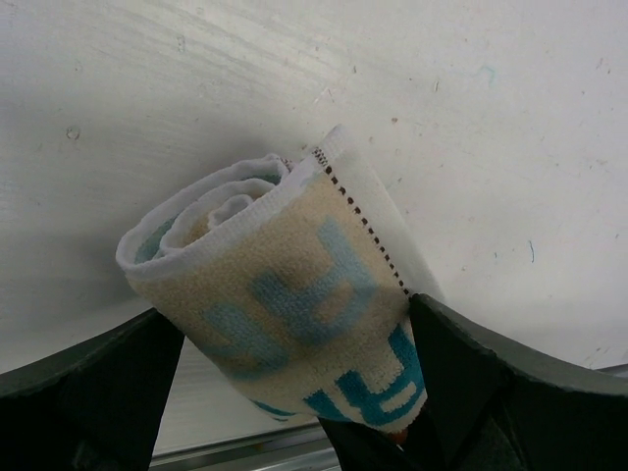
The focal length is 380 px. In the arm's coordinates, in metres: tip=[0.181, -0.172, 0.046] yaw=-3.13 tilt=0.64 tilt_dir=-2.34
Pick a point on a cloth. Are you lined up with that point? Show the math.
Cloth: pixel (267, 260)
Going straight down, the gripper lands at: (299, 301)
Offset right in the image ≈ -0.020 m
Offset up in the image ≈ 0.031 m
Image right, in the arm's axes = (cos(yaw), sin(yaw)) = (cos(-3.13), sin(-3.13)) = (-1.000, -0.012)
Image up, in the arm's axes = (-sin(yaw), cos(yaw)) = (0.012, -1.000)
Move = offset right * image right + offset up * image up = -0.020 * (-1.000, -0.012) + 0.031 * (0.012, -1.000) = (0.020, -0.031) m
Target = tip + move = (0.181, -0.172) + (0.020, -0.031) = (0.201, -0.203) m
Length of the move = sqrt(0.020^2 + (-0.031)^2) = 0.037 m
Lined up (within 0.02 m)? 0.037 >= 0.02, so no
